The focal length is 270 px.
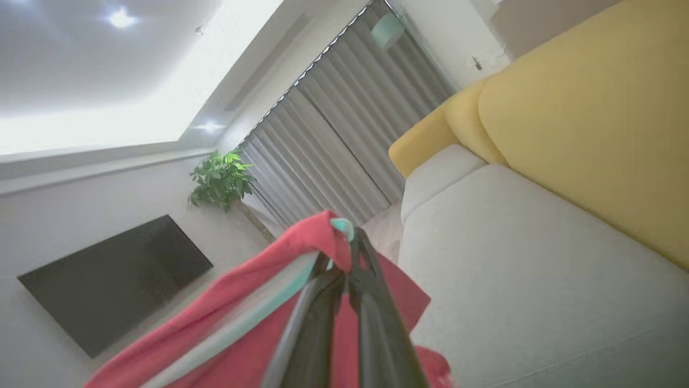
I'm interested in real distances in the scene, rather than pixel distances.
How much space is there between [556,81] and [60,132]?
3365 millimetres

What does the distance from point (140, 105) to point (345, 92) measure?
237.0 centimetres

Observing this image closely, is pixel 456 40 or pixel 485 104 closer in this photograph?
pixel 485 104

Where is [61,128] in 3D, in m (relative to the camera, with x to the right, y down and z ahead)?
(-2.472, -0.759, 2.189)

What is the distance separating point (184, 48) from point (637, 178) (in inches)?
140.46

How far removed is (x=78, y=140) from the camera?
7.491 ft

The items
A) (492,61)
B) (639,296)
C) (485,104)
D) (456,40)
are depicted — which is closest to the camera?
(639,296)

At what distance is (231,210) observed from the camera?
3.545 m

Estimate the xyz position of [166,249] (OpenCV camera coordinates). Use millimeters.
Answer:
(-1699, 320, 2494)

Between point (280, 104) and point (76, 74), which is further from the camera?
point (280, 104)

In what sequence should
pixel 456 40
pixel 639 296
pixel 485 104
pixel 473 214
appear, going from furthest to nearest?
pixel 456 40 > pixel 485 104 > pixel 473 214 > pixel 639 296

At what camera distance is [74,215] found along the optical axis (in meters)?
2.188

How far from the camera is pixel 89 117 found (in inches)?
96.51

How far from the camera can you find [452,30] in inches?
72.09

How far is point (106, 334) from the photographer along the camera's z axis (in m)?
1.807

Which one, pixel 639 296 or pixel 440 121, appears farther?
pixel 440 121

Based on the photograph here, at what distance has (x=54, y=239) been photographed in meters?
1.989

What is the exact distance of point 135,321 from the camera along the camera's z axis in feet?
6.499

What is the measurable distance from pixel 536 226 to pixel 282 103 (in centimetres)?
368.8

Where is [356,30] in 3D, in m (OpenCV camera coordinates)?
(0.147, -2.290, 3.249)

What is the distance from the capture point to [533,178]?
1.003m

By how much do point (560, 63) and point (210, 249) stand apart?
10.561 ft

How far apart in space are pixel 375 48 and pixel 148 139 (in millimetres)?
2840
